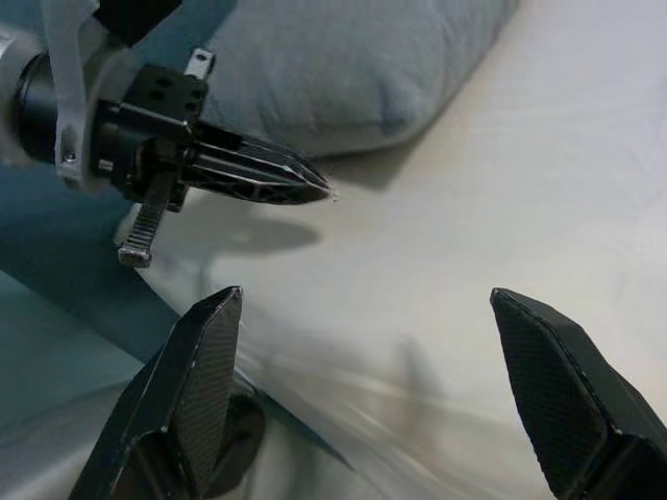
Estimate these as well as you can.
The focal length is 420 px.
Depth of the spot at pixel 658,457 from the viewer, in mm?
62 millimeters.
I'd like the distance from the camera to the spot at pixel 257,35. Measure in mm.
312 millimeters.
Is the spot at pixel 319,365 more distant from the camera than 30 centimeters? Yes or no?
No.
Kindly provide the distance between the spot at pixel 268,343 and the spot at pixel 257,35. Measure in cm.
22.6 centimeters.
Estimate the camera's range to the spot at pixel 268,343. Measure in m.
0.269 meters.
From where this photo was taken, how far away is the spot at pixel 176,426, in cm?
6.9 centimeters.
